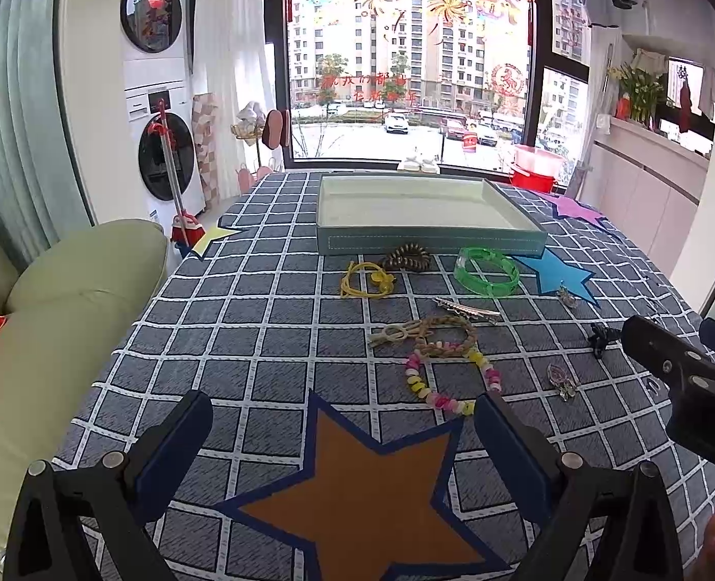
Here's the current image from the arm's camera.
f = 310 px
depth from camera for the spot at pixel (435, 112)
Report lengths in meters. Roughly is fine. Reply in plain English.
The z-distance from the camera to the spot at pixel (435, 112) is 1.88 meters.
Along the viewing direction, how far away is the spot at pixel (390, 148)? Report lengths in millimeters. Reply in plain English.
The depth of the spot at pixel (390, 148) is 2064 millimeters.
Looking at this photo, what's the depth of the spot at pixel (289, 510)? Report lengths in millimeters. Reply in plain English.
The spot at pixel (289, 510) lies at roughly 137 millimeters from the camera.
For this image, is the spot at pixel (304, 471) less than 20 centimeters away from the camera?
yes
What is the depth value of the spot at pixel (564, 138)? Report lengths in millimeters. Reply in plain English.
In camera coordinates, the spot at pixel (564, 138) has a depth of 1785 millimeters.
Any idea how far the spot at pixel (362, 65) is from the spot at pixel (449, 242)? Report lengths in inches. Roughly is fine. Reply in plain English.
The real-world distance between the spot at pixel (362, 65) and the spot at pixel (449, 242) is approximately 79 inches.
